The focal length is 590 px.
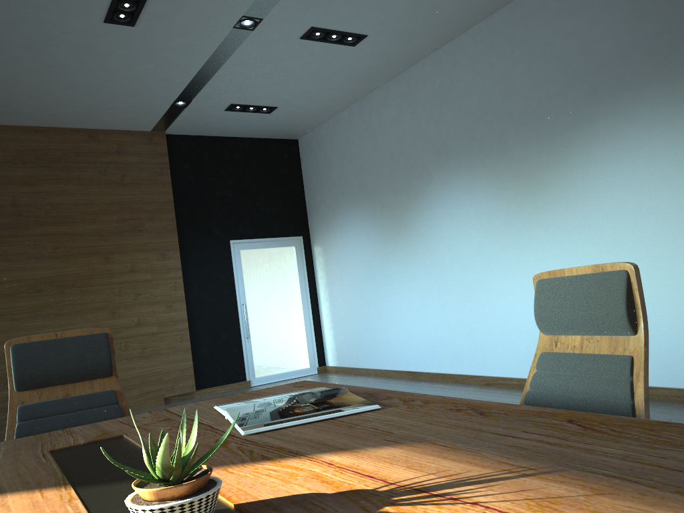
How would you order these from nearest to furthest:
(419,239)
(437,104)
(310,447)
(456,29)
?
(310,447) < (456,29) < (437,104) < (419,239)

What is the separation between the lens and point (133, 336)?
7746 mm

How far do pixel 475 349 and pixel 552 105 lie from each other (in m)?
2.62

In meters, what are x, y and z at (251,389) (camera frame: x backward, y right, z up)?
(-8.40, -1.29, -1.49)

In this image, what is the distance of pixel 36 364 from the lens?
2.30 meters

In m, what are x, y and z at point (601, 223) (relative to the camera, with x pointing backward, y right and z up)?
(-5.04, 2.21, 0.51)

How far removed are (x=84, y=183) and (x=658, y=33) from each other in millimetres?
6524

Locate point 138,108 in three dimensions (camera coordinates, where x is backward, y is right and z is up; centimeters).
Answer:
(-719, -247, 213)

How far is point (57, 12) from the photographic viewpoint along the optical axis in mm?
4814

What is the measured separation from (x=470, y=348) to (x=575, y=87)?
285cm

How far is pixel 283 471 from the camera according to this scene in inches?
44.9

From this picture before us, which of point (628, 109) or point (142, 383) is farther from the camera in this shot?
point (142, 383)

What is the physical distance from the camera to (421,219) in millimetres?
7044

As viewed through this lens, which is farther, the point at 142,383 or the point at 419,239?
the point at 142,383

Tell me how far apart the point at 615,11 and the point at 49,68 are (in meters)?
5.19

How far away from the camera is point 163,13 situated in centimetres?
503

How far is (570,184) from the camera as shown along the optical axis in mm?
5263

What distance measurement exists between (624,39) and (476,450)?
15.4ft

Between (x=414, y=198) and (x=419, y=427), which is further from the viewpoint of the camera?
(x=414, y=198)

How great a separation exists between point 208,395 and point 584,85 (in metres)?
6.04

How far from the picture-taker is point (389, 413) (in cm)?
157

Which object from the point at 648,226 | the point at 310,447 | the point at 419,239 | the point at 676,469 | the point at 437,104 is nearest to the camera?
the point at 676,469

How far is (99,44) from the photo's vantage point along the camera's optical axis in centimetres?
545
